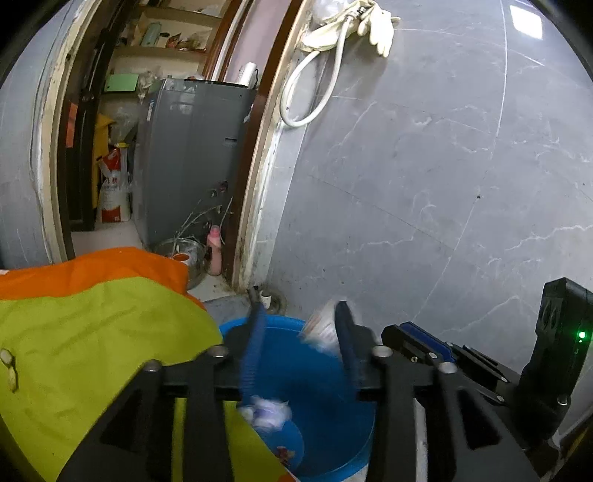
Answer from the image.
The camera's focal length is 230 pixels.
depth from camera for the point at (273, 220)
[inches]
Approximately 34.5 inches.
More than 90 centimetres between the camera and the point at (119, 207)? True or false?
True.
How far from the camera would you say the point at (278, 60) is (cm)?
Approximately 57.6 centimetres.
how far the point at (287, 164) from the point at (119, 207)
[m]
Approximately 1.156 metres.
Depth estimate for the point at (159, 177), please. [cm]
Approximately 81.2 centimetres.
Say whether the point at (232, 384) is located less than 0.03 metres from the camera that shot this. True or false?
False.
